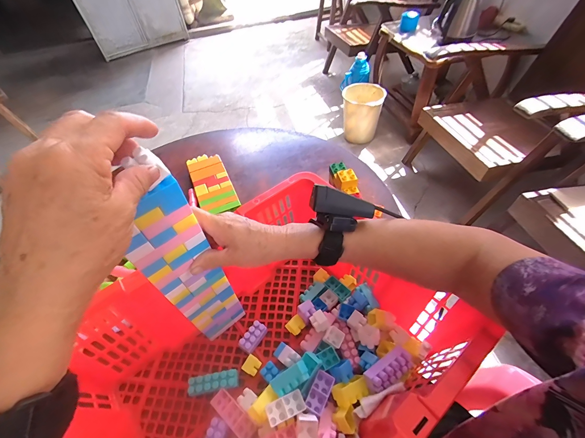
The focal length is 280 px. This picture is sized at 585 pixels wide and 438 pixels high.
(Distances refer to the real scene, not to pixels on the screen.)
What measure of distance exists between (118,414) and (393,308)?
0.44 meters

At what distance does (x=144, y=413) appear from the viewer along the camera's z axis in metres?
0.41

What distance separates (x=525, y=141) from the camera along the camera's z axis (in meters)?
1.25

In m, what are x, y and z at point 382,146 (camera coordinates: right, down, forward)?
(0.580, -0.471, 1.803)

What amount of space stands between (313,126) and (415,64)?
812 mm

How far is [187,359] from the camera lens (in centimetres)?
44.8

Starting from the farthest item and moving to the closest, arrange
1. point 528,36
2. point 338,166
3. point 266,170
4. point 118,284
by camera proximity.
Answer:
point 528,36 > point 266,170 > point 338,166 > point 118,284

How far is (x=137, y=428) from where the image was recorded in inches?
15.60

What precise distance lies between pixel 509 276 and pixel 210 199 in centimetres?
57.1

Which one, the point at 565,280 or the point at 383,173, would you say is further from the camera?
the point at 383,173

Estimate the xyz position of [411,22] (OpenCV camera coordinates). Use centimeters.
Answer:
(62.6, -102.9, 146.6)

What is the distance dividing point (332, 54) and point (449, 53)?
1123 mm

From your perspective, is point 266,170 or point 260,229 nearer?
point 260,229

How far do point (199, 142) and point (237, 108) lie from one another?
1.29 metres

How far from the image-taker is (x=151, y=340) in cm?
44.7

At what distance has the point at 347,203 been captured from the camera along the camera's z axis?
308 mm

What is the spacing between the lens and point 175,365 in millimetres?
446

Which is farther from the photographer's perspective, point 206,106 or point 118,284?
point 206,106

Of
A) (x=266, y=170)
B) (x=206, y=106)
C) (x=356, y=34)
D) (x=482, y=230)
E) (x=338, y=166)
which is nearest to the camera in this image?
(x=482, y=230)

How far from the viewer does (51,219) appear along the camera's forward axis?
0.468ft

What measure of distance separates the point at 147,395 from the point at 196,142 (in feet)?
2.20

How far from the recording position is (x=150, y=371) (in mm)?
447

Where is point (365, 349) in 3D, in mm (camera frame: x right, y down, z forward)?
(106, 190, 407)
